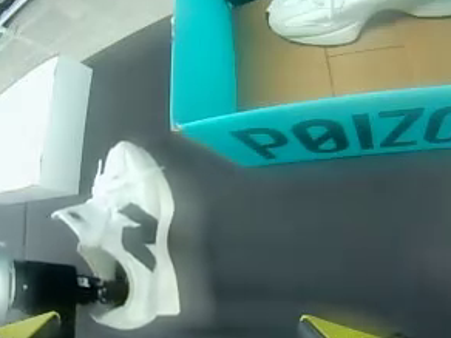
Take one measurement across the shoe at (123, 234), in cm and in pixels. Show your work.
Physical size ≈ 24.0 cm
Endpoints: (98, 171), (157, 315)
Apparent size = √((157 - 98)² + (315 - 171)²) = 156 px
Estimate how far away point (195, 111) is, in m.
0.355
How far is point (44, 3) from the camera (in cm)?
285.9
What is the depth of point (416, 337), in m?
0.282
